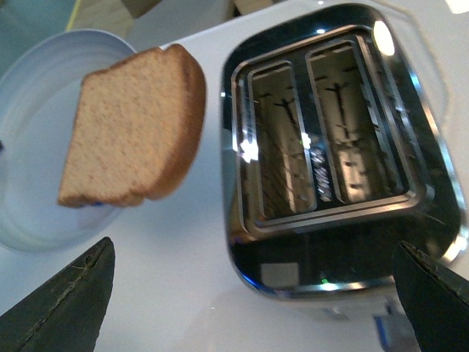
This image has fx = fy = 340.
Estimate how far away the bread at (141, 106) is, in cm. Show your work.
True size ≈ 11.7 cm
Opposite edges: (119, 206), (155, 48)
Apparent size = √((155 − 119)² + (206 − 48)²) = 162 px
Distance from the camera = focal length × true size ÷ apparent size = 340 × 11.7 ÷ 162 = 24.6 cm
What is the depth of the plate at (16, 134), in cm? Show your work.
True size ≈ 19.9 cm
Opposite edges: (38, 250), (58, 35)
Apparent size = √((58 − 38)² + (250 − 35)²) = 216 px
Distance from the camera = focal length × true size ÷ apparent size = 340 × 19.9 ÷ 216 = 31.3 cm
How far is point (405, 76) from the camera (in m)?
0.248
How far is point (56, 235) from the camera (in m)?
0.281
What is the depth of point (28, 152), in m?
0.329
